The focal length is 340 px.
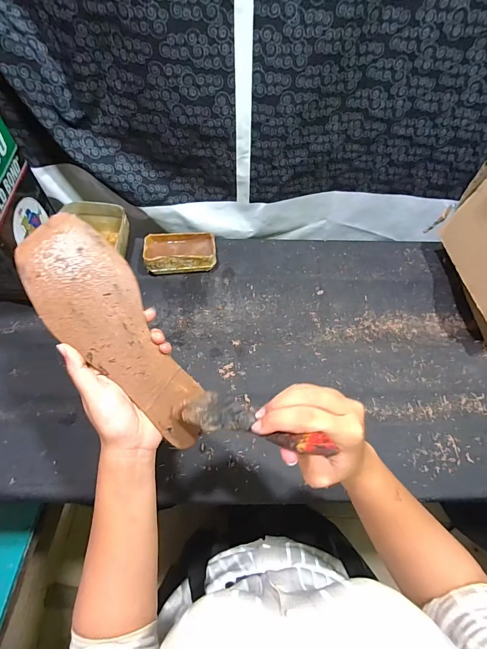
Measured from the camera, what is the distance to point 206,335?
0.579m

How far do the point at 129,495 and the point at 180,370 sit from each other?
0.122m

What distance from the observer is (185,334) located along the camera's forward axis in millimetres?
582

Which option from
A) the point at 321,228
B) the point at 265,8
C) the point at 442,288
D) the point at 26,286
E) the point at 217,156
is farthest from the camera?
the point at 321,228

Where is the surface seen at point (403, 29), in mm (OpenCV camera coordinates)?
(267, -492, 559)

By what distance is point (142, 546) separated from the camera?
0.312 metres

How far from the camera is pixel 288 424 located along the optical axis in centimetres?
23.8

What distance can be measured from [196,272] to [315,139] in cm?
37.7

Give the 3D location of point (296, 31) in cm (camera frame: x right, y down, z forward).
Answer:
(8.4, -46.5, 53.2)

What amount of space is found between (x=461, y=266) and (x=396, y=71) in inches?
14.75

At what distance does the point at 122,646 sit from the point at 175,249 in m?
0.541

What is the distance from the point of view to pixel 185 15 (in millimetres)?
504

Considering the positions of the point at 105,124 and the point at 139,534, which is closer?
the point at 139,534

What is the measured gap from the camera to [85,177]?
0.814 metres

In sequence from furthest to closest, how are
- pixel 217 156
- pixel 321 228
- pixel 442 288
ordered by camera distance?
pixel 321 228, pixel 217 156, pixel 442 288

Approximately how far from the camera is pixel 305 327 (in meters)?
0.594

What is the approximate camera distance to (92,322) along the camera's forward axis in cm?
30.2

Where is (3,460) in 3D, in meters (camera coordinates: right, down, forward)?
(-0.328, 0.185, 0.458)

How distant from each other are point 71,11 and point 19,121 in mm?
252

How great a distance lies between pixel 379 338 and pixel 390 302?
3.61 inches

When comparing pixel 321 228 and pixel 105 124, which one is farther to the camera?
pixel 321 228

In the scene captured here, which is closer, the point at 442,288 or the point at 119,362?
the point at 119,362

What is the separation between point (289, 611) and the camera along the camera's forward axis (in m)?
0.242
